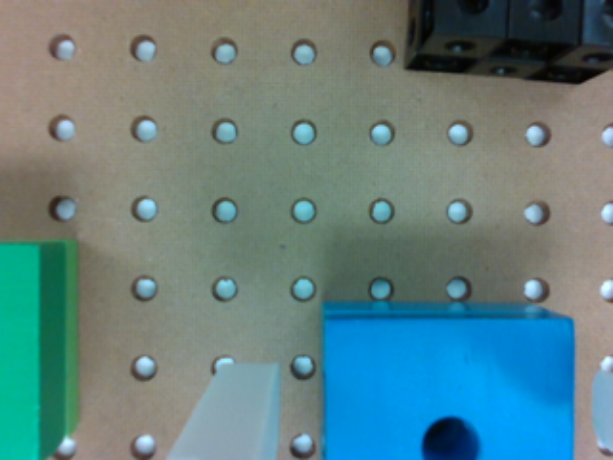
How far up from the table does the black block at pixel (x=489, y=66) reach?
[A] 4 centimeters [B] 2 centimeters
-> [B]
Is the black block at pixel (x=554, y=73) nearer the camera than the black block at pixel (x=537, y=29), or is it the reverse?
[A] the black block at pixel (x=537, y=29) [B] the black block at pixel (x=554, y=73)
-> [A]
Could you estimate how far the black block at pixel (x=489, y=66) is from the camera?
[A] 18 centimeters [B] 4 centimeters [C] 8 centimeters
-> [A]
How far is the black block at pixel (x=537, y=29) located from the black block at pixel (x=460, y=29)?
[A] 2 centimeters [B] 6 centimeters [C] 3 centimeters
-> [A]
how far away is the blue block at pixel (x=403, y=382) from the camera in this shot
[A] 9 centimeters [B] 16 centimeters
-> [B]
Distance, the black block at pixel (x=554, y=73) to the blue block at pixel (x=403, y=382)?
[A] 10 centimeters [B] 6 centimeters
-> [A]
